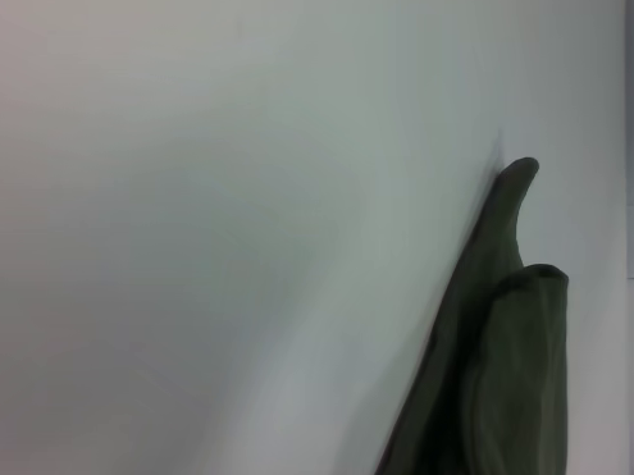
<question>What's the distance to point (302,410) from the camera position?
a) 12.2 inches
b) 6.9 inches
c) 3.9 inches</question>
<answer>b</answer>
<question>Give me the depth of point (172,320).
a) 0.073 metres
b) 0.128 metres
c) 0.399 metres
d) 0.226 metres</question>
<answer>b</answer>
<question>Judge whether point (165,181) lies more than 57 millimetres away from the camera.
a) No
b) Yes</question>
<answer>b</answer>
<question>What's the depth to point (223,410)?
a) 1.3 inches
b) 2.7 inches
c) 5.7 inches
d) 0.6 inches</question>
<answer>c</answer>
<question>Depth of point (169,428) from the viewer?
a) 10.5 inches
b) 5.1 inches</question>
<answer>b</answer>
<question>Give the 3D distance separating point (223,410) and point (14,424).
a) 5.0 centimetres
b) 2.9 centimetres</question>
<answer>a</answer>
